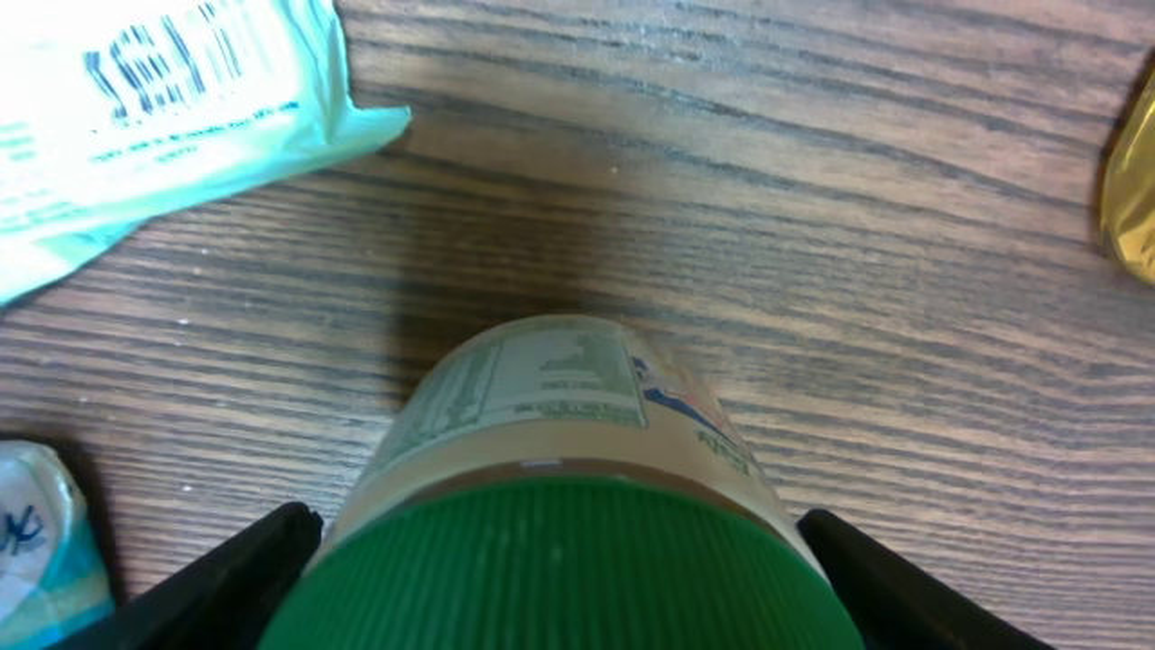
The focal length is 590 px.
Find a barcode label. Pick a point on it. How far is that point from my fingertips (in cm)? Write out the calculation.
Where the fingertips would meet: pixel (571, 537), depth ~ 9.5 cm
Barcode label: pixel (174, 60), depth ~ 8.2 cm
Forward = object depth - fingertip depth = 8.2 - 9.5 = -1.3 cm
Right of the fingertips ~ -5.6 cm
Down from the fingertips ~ -7.2 cm
Total distance = sqrt(forward**2 + right**2 + down**2) = sqrt((-1.3)**2 + (-5.6)**2 + (-7.2)**2) = 9.2 cm
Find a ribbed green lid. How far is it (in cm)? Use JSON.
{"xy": [531, 562], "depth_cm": 5.4}
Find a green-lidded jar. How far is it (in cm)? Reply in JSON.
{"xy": [563, 520], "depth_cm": 5.8}
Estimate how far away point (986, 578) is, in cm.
13.4
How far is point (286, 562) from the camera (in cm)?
8.4
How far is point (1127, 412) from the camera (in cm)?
12.3
